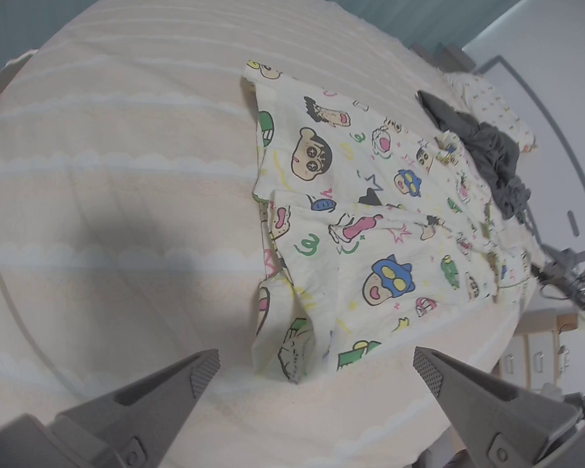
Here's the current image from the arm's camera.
Estimate the distance from the camera to the point at (x=358, y=196).
Answer: 18.4cm.
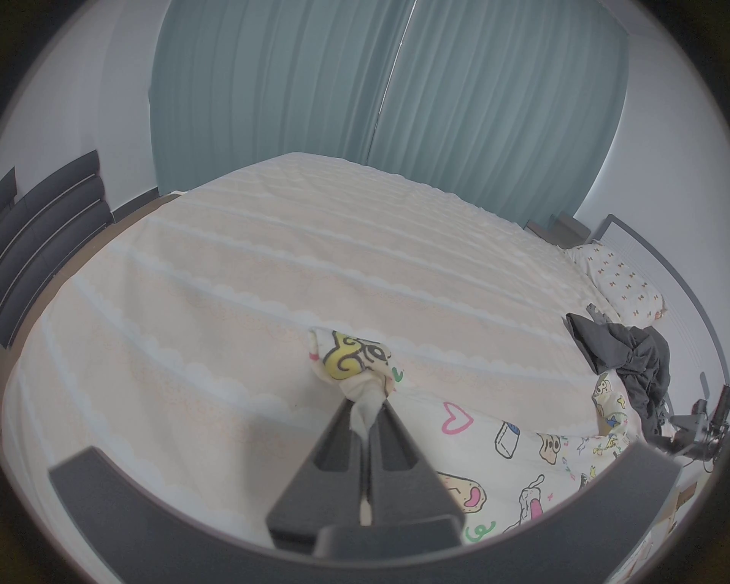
Estimate the distance from the camera to the point at (x=205, y=275).
Answer: 17.1cm.
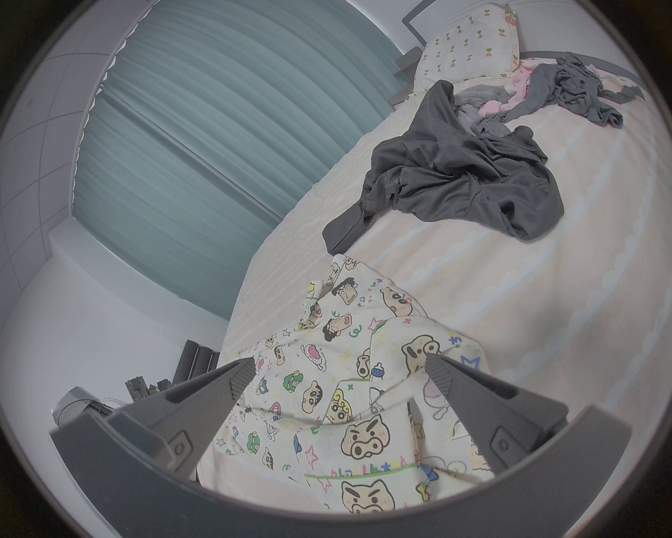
Estimate the distance from the camera to the point at (x=345, y=302).
Answer: 27.7cm.
